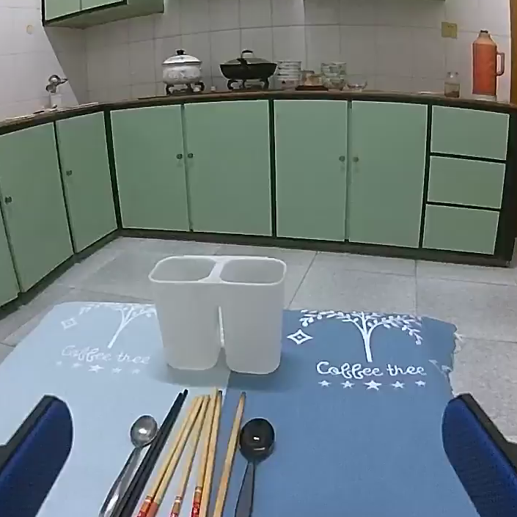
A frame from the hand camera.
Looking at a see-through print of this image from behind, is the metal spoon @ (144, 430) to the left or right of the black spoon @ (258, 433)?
right
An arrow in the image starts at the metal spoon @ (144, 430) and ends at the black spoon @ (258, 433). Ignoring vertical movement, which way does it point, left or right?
right
